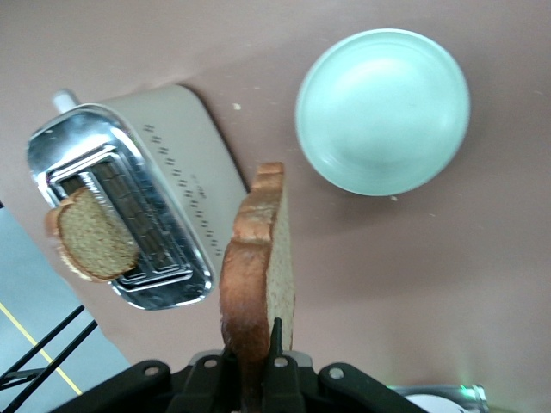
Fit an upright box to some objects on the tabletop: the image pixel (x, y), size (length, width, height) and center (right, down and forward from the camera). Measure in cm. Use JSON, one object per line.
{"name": "mint green plate", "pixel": [380, 112], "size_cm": [19.5, 19.3, 2.1], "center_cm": [12.7, -10.9, 41.3]}

